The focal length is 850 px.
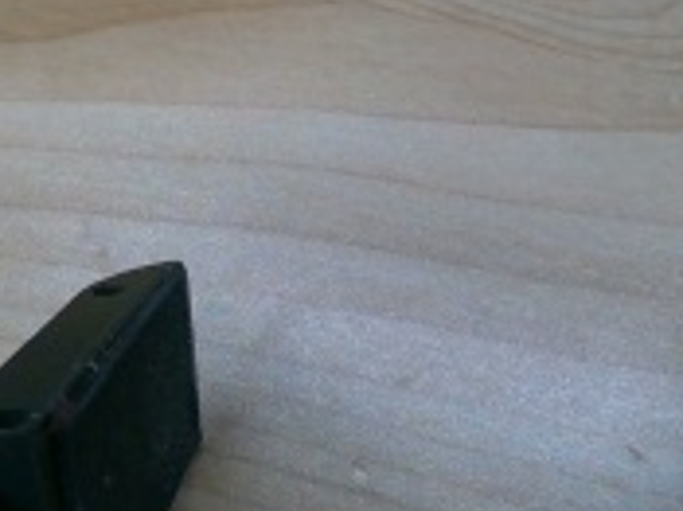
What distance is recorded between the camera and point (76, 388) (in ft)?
0.224

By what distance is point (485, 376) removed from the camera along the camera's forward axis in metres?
0.106

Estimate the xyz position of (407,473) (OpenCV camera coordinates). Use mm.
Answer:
(8, 26, 101)

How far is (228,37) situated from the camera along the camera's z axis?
138mm

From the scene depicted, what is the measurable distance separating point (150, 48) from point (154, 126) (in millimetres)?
16

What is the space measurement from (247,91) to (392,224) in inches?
1.28

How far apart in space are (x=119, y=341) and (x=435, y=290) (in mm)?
49

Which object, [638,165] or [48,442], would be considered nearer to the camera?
[48,442]

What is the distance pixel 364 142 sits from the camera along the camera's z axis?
4.94 inches

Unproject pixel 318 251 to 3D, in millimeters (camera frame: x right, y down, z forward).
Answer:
(-3, 0, 117)

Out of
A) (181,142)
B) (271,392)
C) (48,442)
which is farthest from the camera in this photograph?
(181,142)

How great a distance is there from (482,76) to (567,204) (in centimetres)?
2.6

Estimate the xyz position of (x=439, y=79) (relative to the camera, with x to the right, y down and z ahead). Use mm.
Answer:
(15, -27, 131)

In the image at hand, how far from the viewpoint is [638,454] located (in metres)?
0.099

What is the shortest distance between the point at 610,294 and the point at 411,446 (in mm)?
34

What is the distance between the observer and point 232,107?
5.14 inches

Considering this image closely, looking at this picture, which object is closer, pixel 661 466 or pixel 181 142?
pixel 661 466

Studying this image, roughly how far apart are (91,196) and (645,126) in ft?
0.266

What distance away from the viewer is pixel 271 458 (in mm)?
103

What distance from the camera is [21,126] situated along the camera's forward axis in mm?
132

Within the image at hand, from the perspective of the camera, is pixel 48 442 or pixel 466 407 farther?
pixel 466 407

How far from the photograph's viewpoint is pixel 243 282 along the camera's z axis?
0.378 ft

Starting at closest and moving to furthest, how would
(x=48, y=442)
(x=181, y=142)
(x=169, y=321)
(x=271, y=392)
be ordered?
(x=48, y=442), (x=169, y=321), (x=271, y=392), (x=181, y=142)
